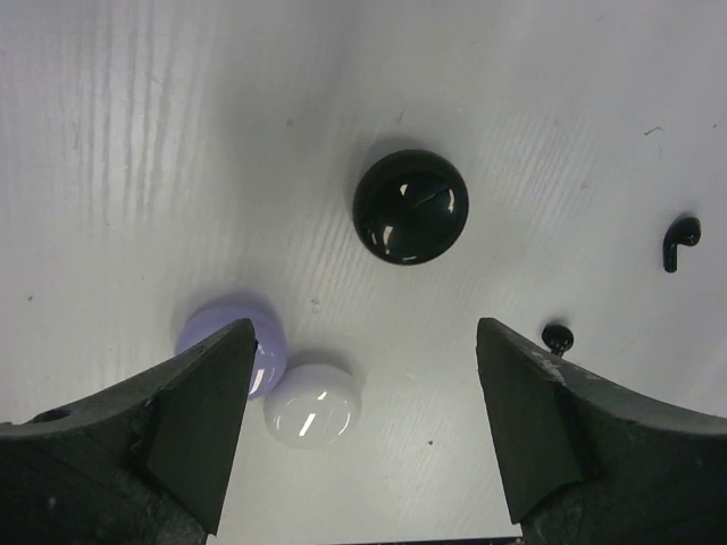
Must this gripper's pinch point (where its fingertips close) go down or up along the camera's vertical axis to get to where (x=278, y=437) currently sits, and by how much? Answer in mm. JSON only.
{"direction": "down", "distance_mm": 63}

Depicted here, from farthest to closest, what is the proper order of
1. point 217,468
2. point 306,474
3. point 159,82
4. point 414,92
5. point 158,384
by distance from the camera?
point 306,474
point 414,92
point 159,82
point 217,468
point 158,384

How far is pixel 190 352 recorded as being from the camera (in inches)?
4.50

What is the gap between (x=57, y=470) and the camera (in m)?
0.055

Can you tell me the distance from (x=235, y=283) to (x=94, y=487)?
0.136 meters

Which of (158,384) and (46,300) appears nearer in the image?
(158,384)

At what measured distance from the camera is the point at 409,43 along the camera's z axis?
0.165 metres

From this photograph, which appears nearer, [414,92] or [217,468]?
[217,468]

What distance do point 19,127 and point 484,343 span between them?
0.172m

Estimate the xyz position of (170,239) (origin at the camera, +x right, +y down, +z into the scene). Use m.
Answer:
(-0.081, -0.013, 0.180)

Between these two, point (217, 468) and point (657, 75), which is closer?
point (217, 468)

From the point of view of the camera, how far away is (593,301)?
0.247 m

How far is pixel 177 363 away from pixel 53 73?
11.3cm

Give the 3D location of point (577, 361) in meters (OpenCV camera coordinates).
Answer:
(0.126, 0.055, 0.267)

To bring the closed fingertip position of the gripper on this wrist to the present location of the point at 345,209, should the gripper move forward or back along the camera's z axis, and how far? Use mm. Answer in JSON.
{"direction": "forward", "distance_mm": 41}

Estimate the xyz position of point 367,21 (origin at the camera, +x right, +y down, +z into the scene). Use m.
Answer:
(-0.001, -0.090, 0.158)

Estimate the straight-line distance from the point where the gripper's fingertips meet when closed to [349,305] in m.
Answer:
0.065

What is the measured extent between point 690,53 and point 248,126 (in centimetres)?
19.1

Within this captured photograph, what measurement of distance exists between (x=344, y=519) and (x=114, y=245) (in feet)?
0.744

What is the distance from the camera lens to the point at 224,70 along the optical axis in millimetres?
156

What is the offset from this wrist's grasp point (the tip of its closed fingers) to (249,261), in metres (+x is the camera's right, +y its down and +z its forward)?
(-0.050, -0.023, 0.043)

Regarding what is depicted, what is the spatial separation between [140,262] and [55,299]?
38 mm

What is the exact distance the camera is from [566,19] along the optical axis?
0.173m

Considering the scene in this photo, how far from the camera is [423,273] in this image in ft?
0.702

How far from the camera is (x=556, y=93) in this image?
18.6 cm

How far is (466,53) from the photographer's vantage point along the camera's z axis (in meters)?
0.171

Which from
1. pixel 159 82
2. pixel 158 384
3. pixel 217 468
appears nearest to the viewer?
pixel 158 384
